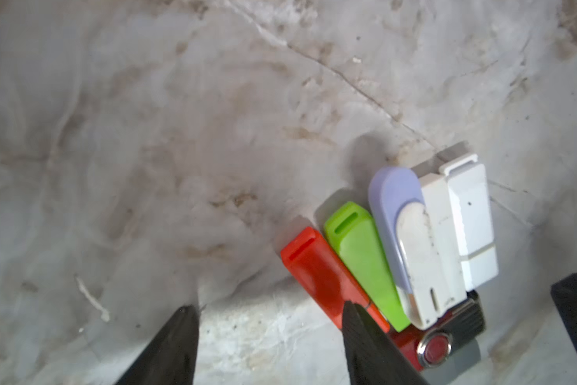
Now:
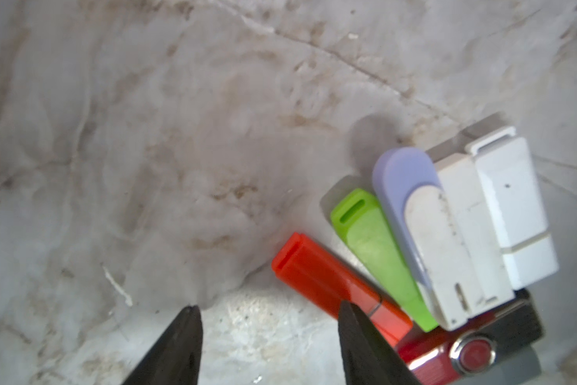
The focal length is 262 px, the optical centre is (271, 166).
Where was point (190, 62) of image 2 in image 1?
[199, 63]
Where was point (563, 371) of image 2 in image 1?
[492, 356]
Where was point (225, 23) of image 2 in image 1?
[239, 29]
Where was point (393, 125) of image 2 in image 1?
[383, 145]
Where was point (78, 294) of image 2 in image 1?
[41, 311]
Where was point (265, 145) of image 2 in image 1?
[268, 154]
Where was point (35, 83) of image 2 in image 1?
[10, 63]
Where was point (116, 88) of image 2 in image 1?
[114, 81]
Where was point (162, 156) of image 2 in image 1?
[159, 159]
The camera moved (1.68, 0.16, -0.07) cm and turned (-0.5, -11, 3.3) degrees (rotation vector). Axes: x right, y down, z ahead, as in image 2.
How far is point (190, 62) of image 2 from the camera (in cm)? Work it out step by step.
Same point in image 1: (199, 63)
Lens distortion: small, but non-square pixels can throw off triangulation
Depth: about 7.8 cm
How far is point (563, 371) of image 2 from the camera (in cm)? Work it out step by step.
Same point in image 1: (492, 356)
Lens distortion: small, but non-square pixels can throw off triangulation
Depth: about 10.6 cm
